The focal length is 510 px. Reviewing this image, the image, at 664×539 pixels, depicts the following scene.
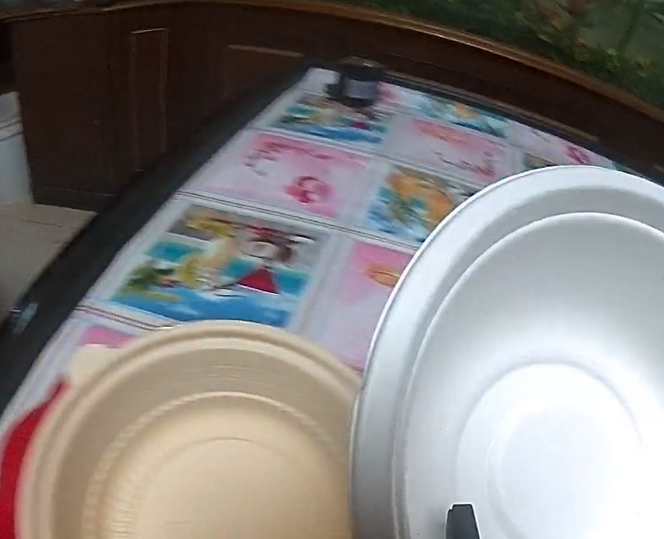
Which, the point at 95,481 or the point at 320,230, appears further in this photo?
the point at 320,230

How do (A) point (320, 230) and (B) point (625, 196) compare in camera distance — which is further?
(A) point (320, 230)

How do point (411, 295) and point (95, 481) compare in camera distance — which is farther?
point (95, 481)

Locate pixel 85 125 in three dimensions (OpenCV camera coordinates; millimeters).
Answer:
(-777, -486, 1417)

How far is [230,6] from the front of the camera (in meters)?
1.271

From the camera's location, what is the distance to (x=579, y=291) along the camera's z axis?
0.425ft

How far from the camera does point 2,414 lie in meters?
0.241

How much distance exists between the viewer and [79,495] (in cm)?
15.1

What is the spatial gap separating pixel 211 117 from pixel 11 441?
0.436 meters

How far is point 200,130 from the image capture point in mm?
520

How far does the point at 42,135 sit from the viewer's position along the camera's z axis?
1.467 meters

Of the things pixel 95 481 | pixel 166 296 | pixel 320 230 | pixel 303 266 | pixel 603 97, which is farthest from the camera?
pixel 603 97

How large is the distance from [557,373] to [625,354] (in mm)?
25

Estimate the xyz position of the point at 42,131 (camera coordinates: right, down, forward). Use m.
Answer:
(-0.973, -0.512, 1.455)

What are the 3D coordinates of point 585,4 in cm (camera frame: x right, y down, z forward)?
(62.4, -76.8, 111.7)

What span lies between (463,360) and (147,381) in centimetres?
11.5

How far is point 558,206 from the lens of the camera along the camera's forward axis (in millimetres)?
115

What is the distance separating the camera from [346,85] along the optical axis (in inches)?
23.67

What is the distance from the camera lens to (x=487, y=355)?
0.127m

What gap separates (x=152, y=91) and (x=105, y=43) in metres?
0.233

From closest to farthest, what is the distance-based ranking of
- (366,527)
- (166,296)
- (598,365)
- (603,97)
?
1. (366,527)
2. (598,365)
3. (166,296)
4. (603,97)

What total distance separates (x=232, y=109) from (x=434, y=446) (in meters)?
0.532

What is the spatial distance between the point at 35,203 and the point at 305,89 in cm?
144.6
